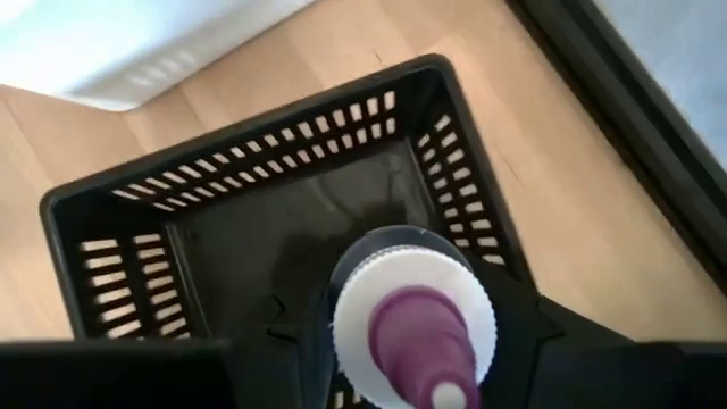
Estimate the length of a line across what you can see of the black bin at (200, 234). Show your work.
Actual size ~ 15.4 cm
Opposite edges: (69, 316), (489, 165)
Apparent size = sqrt((489 - 69)**2 + (316 - 165)**2) = 446 px
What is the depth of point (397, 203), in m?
0.177
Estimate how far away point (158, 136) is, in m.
0.186
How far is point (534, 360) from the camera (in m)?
0.062
